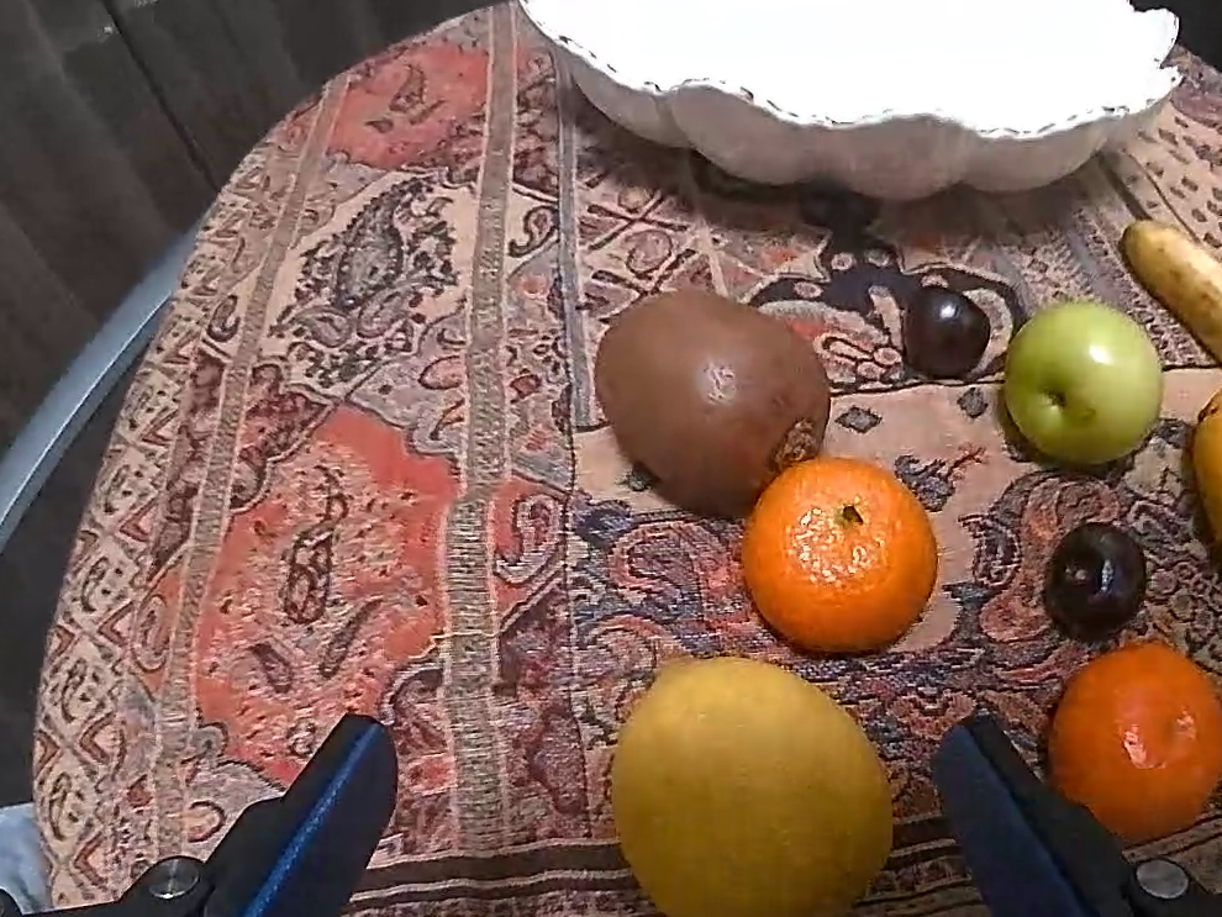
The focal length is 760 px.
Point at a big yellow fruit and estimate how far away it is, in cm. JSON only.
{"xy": [753, 812], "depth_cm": 12.9}
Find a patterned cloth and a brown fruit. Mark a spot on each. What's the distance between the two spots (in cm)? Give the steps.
Patterned cloth: pixel (369, 495), depth ≈ 22.8 cm
Brown fruit: pixel (712, 395), depth ≈ 17.9 cm
Offset in the image plane ≈ 10.7 cm
Depth offset = 22.8 − 17.9 = 4.9 cm
Distance = √(offset in the image plane² + depth offset²) = √(10.7² + 4.9²) = 11.8 cm
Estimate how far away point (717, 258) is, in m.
0.26
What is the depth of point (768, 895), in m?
0.13
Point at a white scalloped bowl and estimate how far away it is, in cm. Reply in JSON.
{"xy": [905, 43], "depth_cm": 31.6}
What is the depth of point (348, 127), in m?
0.34
